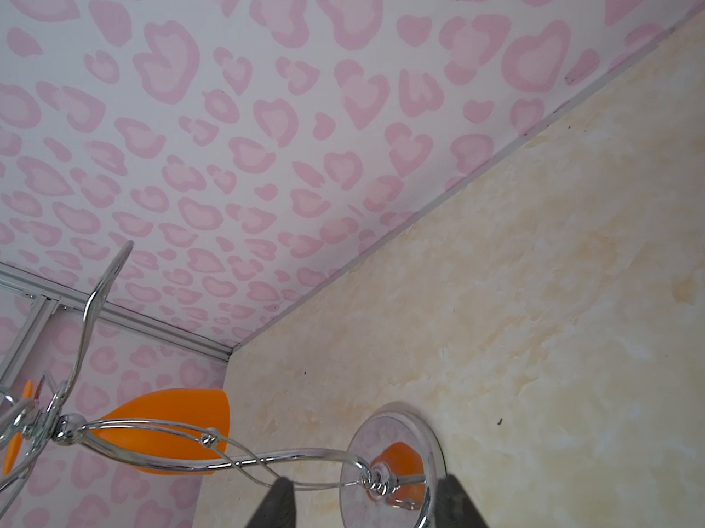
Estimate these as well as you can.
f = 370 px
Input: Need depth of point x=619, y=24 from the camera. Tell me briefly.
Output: Maybe 39.9 centimeters.
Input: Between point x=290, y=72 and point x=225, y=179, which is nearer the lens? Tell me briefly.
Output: Point x=290, y=72, I think.
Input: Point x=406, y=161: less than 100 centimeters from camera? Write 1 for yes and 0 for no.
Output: 1
